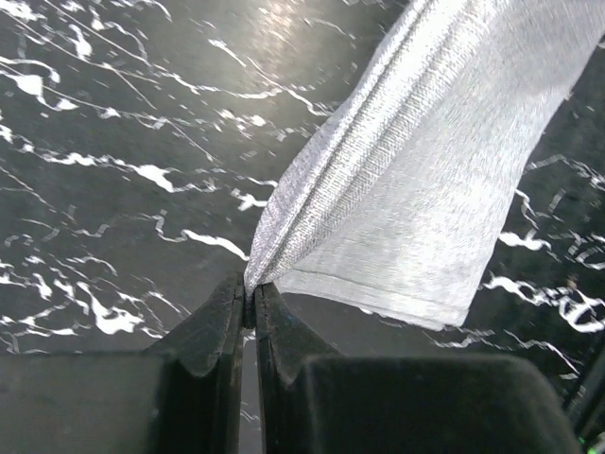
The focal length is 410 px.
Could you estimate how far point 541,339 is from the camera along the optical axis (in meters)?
0.32

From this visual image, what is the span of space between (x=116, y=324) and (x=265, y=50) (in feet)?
0.78

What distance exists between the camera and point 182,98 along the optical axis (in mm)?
274

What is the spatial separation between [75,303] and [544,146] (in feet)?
1.19

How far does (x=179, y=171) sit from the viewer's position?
28.7 cm

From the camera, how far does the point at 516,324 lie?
1.048 feet

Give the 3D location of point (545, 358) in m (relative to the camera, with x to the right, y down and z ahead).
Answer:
(0.182, 0.099, 0.326)

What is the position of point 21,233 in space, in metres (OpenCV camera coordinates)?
(-0.221, 0.005, 0.297)

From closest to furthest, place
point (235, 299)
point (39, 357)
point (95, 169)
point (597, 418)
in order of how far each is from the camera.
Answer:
point (39, 357), point (235, 299), point (95, 169), point (597, 418)

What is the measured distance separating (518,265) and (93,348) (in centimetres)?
33.6

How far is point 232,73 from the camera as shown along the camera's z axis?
27.1 centimetres

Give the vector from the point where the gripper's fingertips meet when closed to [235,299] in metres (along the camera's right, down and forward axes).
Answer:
(0.001, 0.001, -0.037)

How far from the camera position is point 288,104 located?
0.906ft

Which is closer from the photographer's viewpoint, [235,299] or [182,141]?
[235,299]

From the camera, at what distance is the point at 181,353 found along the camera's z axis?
7.4 cm

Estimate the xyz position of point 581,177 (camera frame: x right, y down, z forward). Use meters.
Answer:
(0.184, -0.033, 0.293)

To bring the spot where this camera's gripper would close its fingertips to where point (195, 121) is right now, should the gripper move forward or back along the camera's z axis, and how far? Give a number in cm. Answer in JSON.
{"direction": "forward", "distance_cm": 13.0}

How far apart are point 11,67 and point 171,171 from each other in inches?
5.32

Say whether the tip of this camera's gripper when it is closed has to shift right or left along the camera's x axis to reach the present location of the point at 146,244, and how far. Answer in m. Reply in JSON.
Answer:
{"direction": "left", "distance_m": 0.100}

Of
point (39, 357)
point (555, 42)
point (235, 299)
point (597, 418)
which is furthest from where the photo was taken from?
point (597, 418)

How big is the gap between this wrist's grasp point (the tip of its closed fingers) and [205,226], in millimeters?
160

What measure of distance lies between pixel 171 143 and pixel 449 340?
25.3cm

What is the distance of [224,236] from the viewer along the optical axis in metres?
0.30

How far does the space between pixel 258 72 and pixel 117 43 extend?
0.323ft

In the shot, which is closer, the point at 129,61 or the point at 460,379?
the point at 460,379

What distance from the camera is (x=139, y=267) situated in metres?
0.30

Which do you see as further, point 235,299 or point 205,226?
point 205,226
